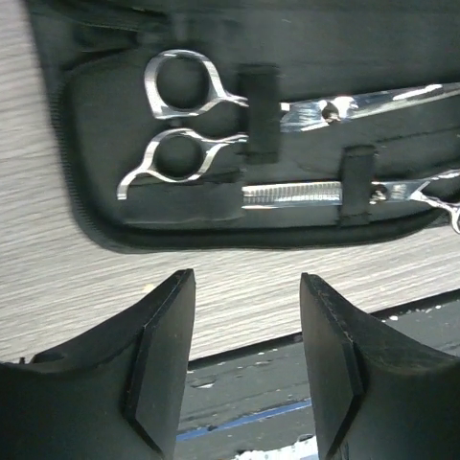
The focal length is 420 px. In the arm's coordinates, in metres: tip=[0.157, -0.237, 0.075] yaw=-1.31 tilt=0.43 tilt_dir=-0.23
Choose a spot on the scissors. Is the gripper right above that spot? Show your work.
Scissors: pixel (313, 114)
Spot straight below the gripper: (223, 221)
Gap right in the image: about 0.042 m
Gap up in the image: about 0.046 m
Image right, in the arm's axes = (cos(yaw), sin(yaw)) = (cos(-1.31), sin(-1.31)) = (0.258, -0.966)
Image up, in the arm's axes = (-sin(yaw), cos(yaw)) = (0.966, 0.258)
Move = gap right * image right + gap up * image up = 0.042 * (0.258, -0.966) + 0.046 * (0.966, 0.258) = (0.055, -0.029) m
Goal = tip + move = (0.157, -0.237) + (0.055, -0.029) = (0.212, -0.266) m
Length of the move = sqrt(0.055^2 + (-0.029)^2) = 0.062 m
Lined up (within 0.02 m)? 0.062 >= 0.02, so no
